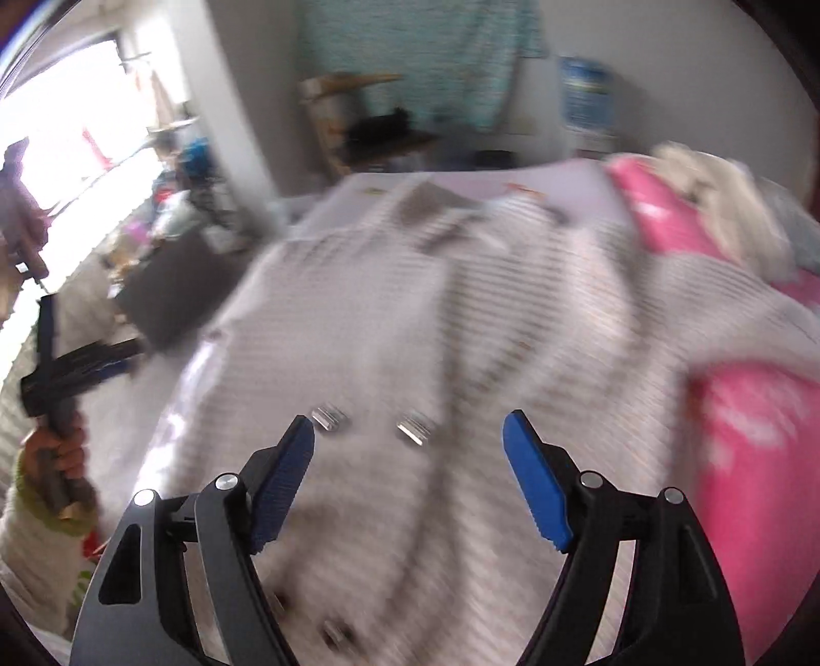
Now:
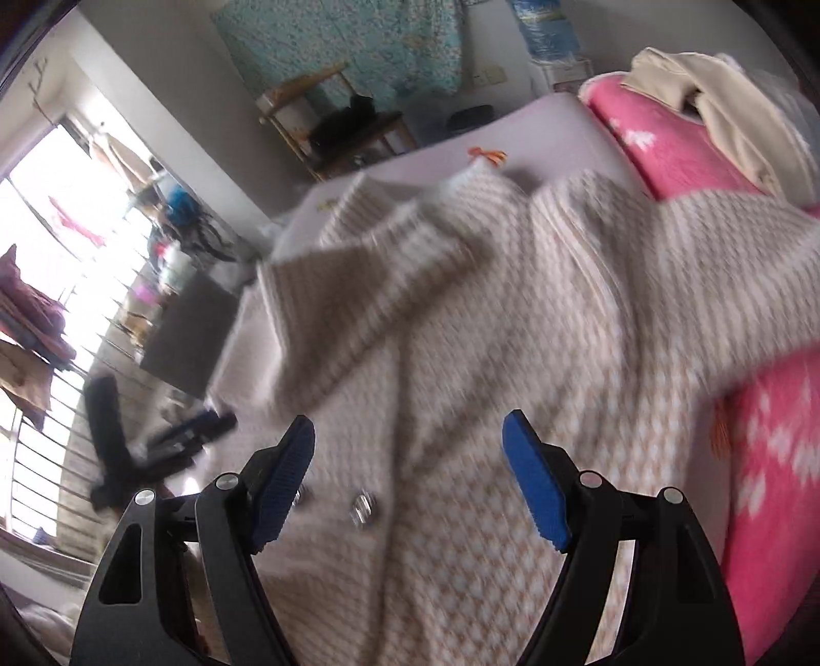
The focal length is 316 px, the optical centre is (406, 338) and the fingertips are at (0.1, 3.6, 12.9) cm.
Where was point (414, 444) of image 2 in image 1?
[454, 388]
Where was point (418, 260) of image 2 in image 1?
[462, 256]
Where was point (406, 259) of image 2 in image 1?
[451, 253]
